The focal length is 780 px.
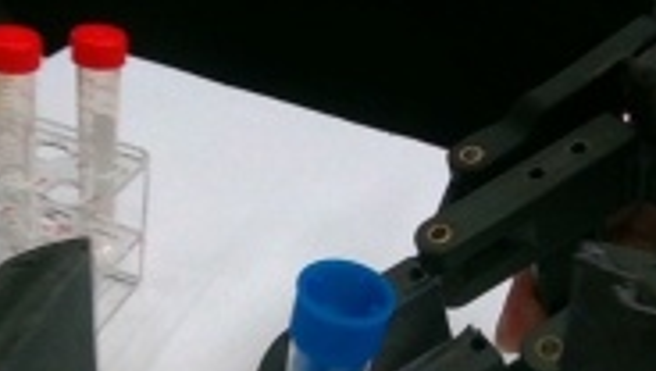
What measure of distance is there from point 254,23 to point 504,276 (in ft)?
3.260

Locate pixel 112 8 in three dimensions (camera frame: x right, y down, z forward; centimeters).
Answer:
(-35.7, -28.9, 128.5)

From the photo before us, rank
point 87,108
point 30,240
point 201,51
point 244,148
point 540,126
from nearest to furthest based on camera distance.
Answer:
point 540,126 → point 30,240 → point 87,108 → point 244,148 → point 201,51

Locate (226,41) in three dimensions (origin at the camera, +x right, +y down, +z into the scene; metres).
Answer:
(-0.153, -0.212, 1.167)

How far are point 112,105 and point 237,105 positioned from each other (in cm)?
24.4

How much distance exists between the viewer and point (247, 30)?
3.724 feet

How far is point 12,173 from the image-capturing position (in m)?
0.299

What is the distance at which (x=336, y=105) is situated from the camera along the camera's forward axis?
109.5 centimetres

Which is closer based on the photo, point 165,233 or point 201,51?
point 165,233

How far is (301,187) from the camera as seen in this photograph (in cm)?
47.0

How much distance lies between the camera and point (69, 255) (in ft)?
0.322

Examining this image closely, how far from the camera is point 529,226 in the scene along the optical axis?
0.168 meters

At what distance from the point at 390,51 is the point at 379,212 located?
59.2cm

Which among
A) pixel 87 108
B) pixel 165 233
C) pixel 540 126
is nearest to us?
pixel 540 126

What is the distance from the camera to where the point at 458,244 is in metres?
0.161

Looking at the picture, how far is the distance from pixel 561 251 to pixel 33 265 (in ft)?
0.403

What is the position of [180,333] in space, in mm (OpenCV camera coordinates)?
(-68, 67, 344)

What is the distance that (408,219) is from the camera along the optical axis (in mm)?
459

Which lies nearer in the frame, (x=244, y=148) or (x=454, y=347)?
(x=454, y=347)

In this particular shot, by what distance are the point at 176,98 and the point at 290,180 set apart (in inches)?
4.77

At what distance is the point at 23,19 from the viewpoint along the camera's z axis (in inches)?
56.55

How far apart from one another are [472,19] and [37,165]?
72.1cm

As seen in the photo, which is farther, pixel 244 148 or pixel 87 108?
pixel 244 148
